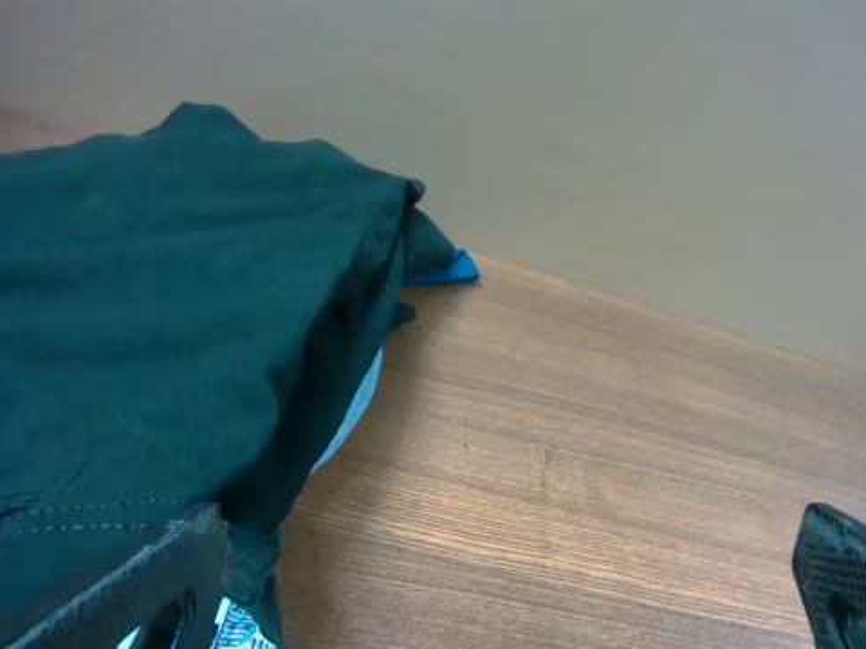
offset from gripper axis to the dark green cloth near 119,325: left: 15.0 cm, then down: 2.5 cm
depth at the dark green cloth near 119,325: 22.1 cm
